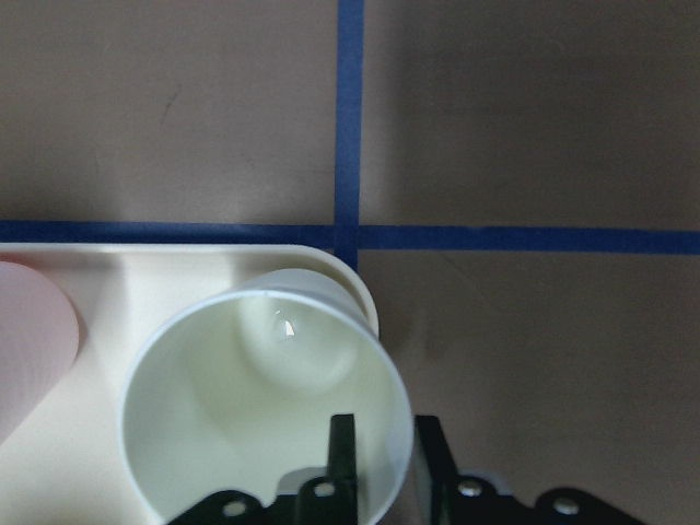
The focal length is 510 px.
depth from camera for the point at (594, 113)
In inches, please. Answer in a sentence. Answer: It's about 7.7 in away.
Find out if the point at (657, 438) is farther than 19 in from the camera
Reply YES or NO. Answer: NO
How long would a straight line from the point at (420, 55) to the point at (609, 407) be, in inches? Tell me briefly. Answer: About 6.6 in, straight-line.
